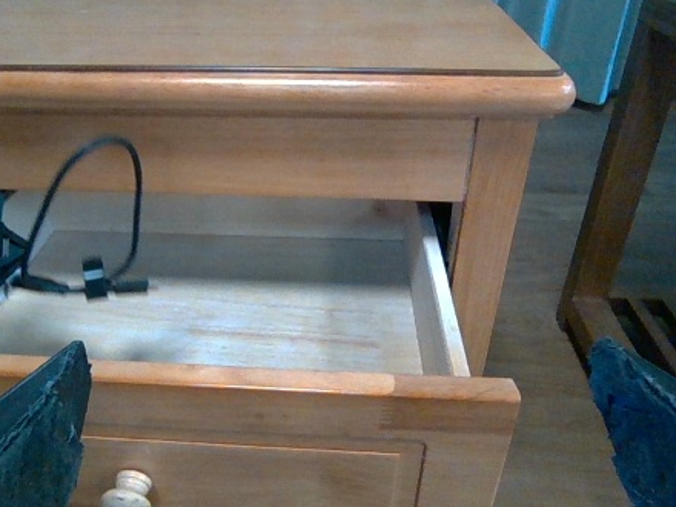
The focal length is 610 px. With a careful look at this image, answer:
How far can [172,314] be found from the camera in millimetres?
474

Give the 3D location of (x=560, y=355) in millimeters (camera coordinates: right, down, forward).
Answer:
(305, 141, 886)

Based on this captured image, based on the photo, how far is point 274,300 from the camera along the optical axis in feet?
1.600

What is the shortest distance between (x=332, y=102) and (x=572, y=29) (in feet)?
4.358

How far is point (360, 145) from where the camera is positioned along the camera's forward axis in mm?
390

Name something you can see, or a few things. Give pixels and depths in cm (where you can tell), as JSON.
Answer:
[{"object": "black cable", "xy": [137, 194]}, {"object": "drawer", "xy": [251, 384], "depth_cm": 27.5}]

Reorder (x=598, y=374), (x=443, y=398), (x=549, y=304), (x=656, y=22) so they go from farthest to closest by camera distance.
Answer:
(x=549, y=304)
(x=656, y=22)
(x=443, y=398)
(x=598, y=374)

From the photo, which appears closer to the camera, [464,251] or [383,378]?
[383,378]

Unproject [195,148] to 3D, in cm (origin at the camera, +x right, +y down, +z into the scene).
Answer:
(-9.3, -6.9, 39.1)

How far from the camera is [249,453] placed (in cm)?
29.9

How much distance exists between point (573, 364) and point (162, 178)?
671mm

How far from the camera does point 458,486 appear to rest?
0.311 m

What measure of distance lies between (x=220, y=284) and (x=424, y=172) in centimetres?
20.0

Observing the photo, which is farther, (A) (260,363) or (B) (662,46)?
(B) (662,46)

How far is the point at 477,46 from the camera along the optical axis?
1.323 ft

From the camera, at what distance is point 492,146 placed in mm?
390

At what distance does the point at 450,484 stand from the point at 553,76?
0.235 m

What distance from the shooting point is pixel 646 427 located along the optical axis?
9.2cm
